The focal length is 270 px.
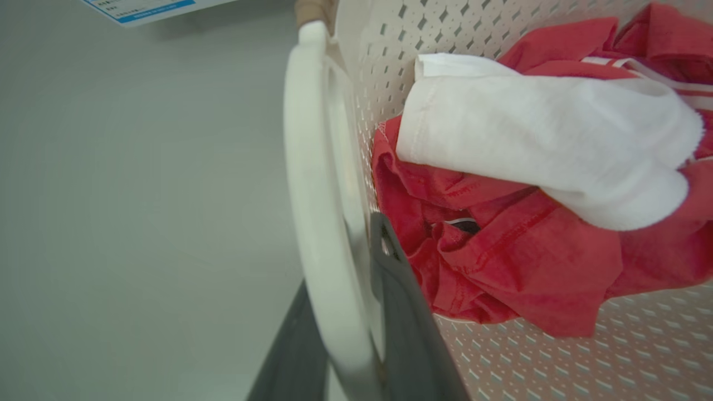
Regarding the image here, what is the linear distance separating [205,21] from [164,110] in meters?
0.096

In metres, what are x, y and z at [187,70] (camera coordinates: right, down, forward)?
(-0.169, -0.142, 0.261)

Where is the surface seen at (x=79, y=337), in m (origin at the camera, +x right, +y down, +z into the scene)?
(-0.290, 0.129, 0.263)

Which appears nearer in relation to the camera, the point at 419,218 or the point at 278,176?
the point at 419,218

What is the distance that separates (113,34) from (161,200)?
0.178m

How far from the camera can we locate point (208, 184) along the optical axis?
0.876 ft

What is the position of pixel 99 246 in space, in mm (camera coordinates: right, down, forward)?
(-266, 34, 266)

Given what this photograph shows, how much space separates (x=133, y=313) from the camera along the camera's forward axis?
261 mm

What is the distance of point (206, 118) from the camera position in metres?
0.264

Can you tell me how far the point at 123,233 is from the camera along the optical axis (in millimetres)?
266

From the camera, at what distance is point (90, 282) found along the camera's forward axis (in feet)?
0.873

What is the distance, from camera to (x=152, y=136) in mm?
264

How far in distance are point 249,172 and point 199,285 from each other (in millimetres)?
120

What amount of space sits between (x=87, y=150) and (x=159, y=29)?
14.4cm

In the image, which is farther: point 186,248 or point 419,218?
point 186,248

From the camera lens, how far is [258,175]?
0.869ft

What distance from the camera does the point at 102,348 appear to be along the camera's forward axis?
0.259 metres

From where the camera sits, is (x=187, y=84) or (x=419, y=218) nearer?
(x=419, y=218)

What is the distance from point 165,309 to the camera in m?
0.258

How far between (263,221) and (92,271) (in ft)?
0.623

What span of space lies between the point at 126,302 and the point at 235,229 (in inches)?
5.34
